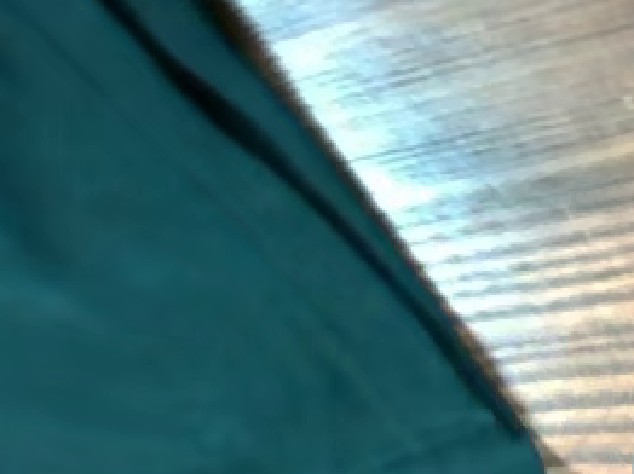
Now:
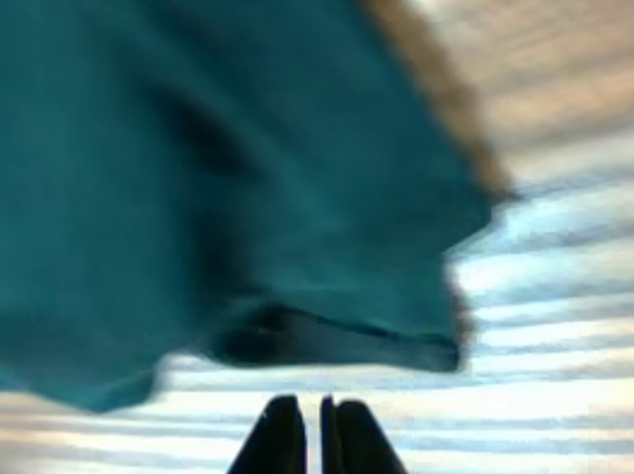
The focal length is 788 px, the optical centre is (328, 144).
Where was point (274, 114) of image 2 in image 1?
[355, 388]
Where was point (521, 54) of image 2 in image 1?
[499, 369]
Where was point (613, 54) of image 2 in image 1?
[545, 373]
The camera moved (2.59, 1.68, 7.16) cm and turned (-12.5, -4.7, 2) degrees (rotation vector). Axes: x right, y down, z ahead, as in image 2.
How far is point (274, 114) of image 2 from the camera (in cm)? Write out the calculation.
In image 1: (355, 388)
Lens distortion: small
Corrected for the turn = (355, 388) rotated by (12.5, 4.7, -2) degrees = (423, 208)
Parallax in x = 423 - 274 = 149 px
Pixels from centre = 423 - 328 = 95 px
Depth = (focal length * move right - pixels from centre * move ahead) / parallax = (788 * 2.59 - 95 * 7.16) / 149 = (2040.92 - 680.2) / 149 = 1360.72 / 149 = 9.1 cm
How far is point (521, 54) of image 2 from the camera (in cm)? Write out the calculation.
In image 1: (499, 369)
Lens distortion: small
Corrected for the turn = (499, 369) rotated by (12.5, 4.7, -2) degrees = (565, 187)
Parallax in y = 187 - 54 = 133 px
Pixels from centre = 187 - 144 = 43 px
Depth = (focal length * move down - pixels from centre * move ahead) / parallax = (788 * 1.68 - 43 * 7.16) / 133 = (1323.84 - 307.88) / 133 = 1015.96 / 133 = 7.6 cm
